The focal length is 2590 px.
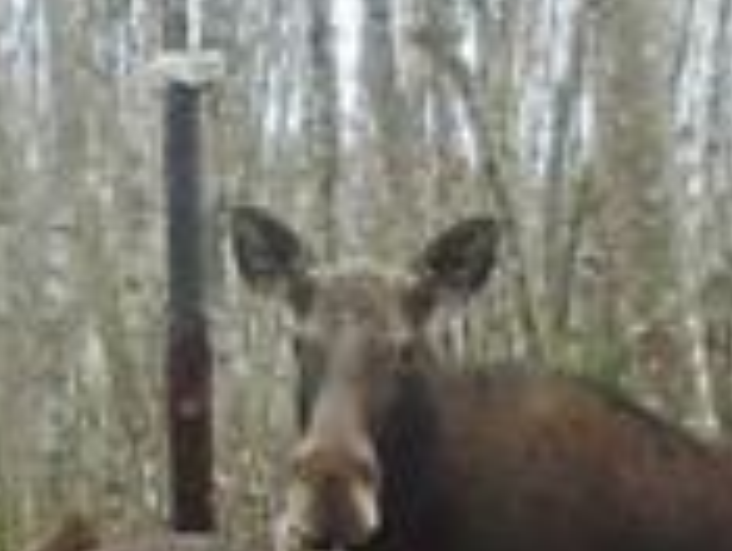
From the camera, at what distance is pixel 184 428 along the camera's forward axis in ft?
20.7

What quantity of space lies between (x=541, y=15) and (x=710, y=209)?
233 cm

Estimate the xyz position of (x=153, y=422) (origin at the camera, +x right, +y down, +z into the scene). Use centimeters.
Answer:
(-134, 92, 1622)

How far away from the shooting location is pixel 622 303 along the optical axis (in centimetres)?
835

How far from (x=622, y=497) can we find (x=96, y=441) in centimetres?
1728

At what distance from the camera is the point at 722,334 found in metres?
10.4

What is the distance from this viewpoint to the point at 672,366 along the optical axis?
26.4 ft

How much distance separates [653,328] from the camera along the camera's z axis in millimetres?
8021

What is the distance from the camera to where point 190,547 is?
5497 millimetres

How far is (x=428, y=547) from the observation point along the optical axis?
18.5 ft

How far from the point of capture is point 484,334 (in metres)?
13.2

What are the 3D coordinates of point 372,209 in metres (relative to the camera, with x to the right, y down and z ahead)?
(0.04, -0.55, 21.81)

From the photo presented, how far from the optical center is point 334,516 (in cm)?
518

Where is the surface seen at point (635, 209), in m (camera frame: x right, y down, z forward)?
(0.82, -0.20, 8.05)

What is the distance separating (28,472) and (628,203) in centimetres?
1806
